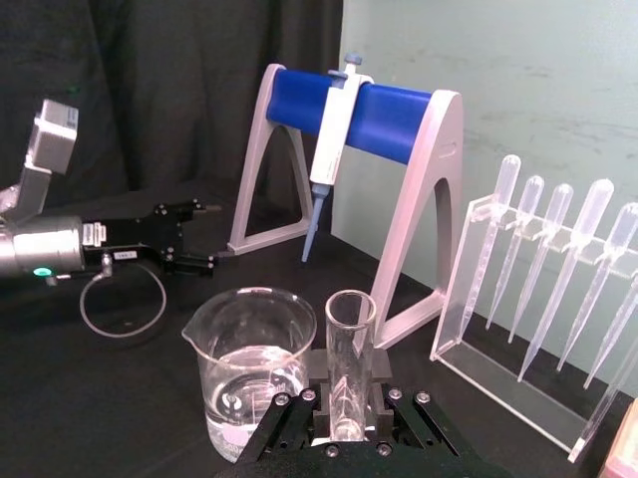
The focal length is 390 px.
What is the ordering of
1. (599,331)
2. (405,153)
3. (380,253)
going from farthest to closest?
(380,253), (599,331), (405,153)

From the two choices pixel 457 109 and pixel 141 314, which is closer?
pixel 457 109

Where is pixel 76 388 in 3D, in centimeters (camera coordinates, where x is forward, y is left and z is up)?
(37.2, 23.2, -14.3)

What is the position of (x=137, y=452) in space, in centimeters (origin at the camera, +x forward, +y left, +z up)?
(32.1, 14.9, -17.6)

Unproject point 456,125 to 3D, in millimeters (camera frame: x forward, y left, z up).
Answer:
(364, -128, 106)

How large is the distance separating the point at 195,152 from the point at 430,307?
0.621 metres

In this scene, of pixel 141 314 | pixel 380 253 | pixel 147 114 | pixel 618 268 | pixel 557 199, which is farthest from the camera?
pixel 380 253

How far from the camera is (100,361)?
1.323ft

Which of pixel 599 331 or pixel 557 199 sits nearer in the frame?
pixel 557 199

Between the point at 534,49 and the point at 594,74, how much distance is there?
99mm

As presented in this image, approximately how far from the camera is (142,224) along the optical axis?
0.425 m

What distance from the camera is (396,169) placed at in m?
0.909

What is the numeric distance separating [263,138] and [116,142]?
0.369 meters

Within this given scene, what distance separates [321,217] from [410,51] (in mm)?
427

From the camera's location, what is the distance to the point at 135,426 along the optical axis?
1.120 feet

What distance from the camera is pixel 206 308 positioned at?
308mm

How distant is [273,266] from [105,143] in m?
0.428

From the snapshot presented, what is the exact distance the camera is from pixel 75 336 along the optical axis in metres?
0.432

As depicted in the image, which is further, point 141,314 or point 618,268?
point 141,314

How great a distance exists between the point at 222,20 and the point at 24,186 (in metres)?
0.595

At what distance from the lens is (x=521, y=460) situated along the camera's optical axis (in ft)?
1.102

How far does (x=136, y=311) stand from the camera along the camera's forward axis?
0.473 metres

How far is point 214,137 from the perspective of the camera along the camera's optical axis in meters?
0.876
